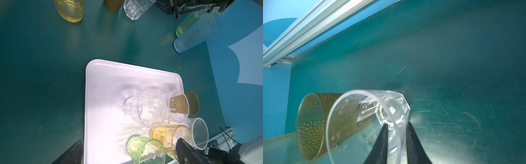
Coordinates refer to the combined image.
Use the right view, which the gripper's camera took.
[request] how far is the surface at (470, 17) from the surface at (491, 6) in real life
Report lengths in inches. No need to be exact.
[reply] 1 in
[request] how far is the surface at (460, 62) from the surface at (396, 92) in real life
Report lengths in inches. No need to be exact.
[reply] 4 in
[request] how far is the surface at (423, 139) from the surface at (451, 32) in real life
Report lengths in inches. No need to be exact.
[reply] 6 in
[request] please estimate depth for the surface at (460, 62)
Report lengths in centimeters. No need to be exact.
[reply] 13 cm
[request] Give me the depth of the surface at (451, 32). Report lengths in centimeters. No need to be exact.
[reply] 14 cm
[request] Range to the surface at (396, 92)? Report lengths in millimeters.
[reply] 173 mm
